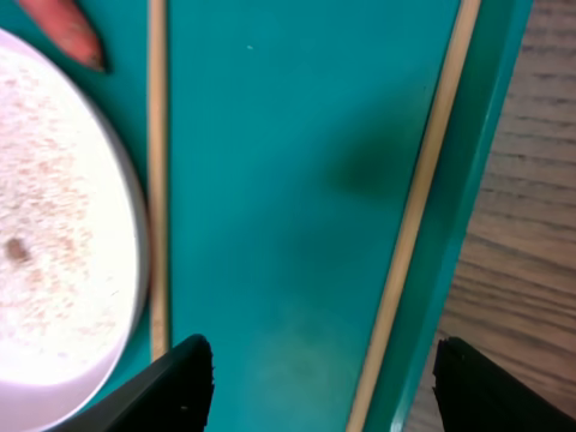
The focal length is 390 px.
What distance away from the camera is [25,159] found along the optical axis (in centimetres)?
18.0

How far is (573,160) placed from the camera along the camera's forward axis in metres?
0.13

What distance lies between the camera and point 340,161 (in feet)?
0.49

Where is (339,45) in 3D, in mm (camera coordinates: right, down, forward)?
(20, -65, 145)

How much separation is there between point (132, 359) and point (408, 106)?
16.8cm

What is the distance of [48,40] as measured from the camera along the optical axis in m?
0.18

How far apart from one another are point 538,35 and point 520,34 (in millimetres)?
19

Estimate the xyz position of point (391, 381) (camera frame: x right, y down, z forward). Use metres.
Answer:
(0.041, 0.065, 0.149)

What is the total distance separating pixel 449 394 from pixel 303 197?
93mm

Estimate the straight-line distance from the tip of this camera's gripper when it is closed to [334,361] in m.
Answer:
0.07

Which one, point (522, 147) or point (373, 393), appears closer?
point (522, 147)

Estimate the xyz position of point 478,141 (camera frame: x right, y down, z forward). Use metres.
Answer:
(0.064, -0.025, 0.125)

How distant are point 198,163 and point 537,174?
133mm

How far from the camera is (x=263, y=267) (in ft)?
0.54

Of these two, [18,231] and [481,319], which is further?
[18,231]

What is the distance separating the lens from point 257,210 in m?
0.16

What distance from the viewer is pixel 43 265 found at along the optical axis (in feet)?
0.60

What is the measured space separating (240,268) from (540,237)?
0.12m

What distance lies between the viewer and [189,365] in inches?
3.27

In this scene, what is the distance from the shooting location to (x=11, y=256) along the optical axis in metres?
0.18

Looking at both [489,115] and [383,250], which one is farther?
[383,250]

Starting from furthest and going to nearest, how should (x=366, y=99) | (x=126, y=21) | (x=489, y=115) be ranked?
(x=126, y=21) → (x=366, y=99) → (x=489, y=115)

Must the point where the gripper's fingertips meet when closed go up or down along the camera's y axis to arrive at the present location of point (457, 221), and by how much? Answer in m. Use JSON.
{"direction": "up", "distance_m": 0.033}

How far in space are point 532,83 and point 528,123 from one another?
0.046 ft

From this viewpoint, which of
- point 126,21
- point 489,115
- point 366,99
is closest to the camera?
point 489,115

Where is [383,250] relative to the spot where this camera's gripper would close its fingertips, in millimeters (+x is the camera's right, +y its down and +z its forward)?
(29, -21, 56)

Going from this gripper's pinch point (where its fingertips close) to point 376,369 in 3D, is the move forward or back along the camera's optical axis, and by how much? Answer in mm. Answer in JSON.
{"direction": "forward", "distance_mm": 61}
